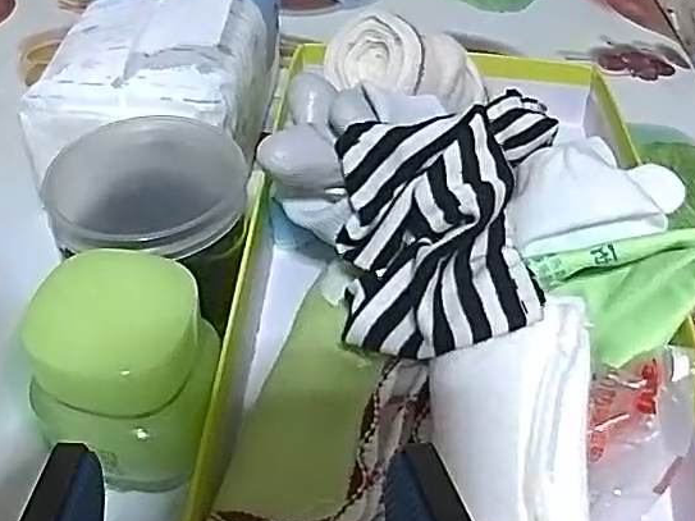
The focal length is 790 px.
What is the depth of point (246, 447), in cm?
21.7
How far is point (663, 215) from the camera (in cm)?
24.7
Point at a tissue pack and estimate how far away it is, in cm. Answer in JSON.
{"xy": [151, 62], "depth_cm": 29.2}
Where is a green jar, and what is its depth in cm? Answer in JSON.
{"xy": [113, 370], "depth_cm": 20.2}
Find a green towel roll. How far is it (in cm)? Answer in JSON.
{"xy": [307, 408], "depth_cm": 21.9}
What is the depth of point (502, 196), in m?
0.209
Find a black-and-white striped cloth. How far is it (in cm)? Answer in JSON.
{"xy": [435, 228], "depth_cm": 21.3}
